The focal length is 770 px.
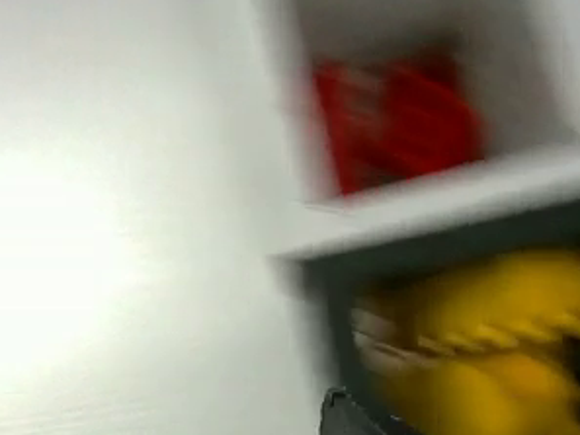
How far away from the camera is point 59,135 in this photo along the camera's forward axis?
37.4 centimetres

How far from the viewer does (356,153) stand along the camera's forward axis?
31.9cm

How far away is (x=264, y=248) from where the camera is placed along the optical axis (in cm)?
36.0

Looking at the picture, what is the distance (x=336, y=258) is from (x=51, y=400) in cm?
18.9

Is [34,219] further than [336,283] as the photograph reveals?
Yes

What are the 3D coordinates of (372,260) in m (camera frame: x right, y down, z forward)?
(0.023, 0.013, 0.228)

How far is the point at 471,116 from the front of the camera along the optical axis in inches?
13.09

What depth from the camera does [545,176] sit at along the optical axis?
0.231 m

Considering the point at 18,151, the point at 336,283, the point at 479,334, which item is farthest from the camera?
the point at 18,151

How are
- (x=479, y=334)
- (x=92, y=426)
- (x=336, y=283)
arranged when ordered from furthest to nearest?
(x=92, y=426) > (x=479, y=334) > (x=336, y=283)

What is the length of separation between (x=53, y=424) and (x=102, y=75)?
0.173 meters

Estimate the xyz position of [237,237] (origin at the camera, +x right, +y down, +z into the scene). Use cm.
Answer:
(-2.5, 0.9, 36.2)

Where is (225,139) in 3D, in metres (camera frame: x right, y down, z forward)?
(-0.031, -0.037, 0.371)

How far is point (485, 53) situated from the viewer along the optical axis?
1.035 ft

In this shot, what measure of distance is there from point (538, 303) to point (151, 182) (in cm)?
18.6

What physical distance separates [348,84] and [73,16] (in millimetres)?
154

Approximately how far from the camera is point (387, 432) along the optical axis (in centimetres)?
11.6

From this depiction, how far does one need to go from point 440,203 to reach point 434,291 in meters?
0.050

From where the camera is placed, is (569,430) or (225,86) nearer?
(569,430)

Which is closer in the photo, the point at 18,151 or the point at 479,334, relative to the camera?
the point at 479,334

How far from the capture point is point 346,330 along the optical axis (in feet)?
0.739

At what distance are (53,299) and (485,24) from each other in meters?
0.219

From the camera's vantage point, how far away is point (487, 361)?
0.270 m
